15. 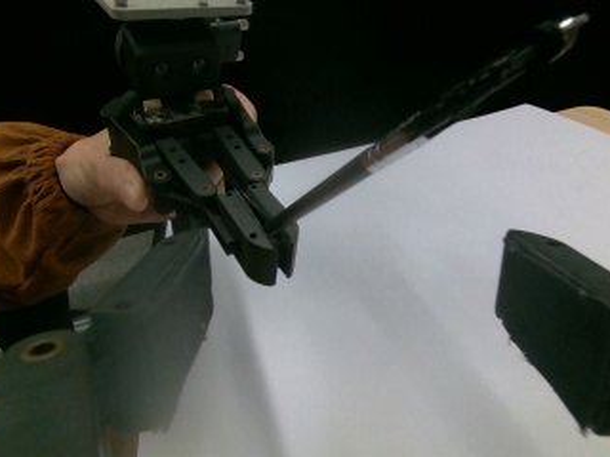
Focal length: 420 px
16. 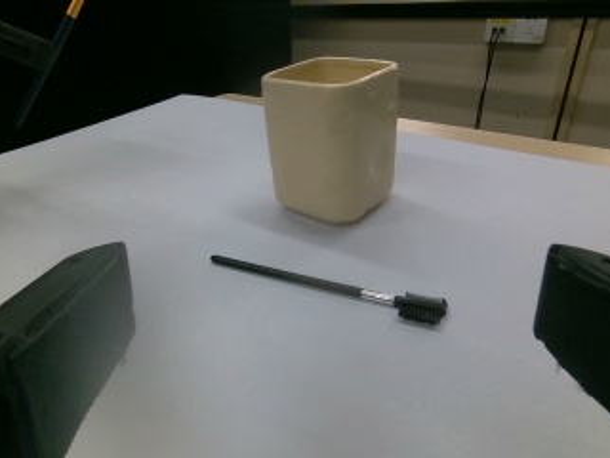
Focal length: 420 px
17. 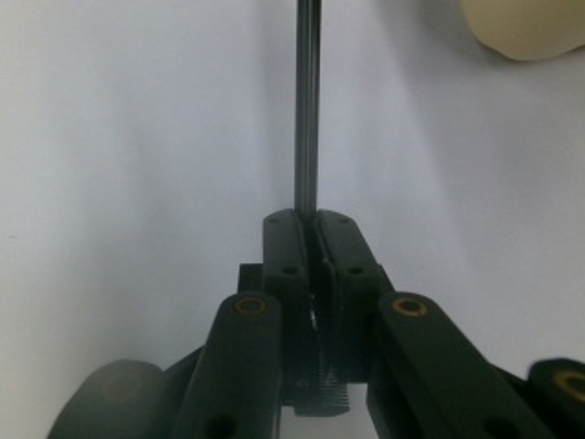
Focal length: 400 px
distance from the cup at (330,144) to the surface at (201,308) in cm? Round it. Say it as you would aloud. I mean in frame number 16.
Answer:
Fourteen centimetres.
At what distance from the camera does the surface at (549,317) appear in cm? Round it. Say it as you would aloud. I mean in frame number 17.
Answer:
Fourteen centimetres.
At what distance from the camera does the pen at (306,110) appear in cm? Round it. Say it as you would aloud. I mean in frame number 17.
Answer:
Ten centimetres.
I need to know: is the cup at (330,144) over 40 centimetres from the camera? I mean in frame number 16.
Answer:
No.
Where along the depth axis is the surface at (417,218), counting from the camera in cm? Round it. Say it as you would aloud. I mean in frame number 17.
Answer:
Fourteen centimetres.
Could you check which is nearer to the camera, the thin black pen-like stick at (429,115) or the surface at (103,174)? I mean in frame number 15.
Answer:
The thin black pen-like stick at (429,115).
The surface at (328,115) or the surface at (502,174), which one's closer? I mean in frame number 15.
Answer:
The surface at (502,174).
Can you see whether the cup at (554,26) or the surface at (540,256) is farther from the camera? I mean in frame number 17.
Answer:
The surface at (540,256).
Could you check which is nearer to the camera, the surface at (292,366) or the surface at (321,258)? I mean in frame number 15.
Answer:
The surface at (292,366).
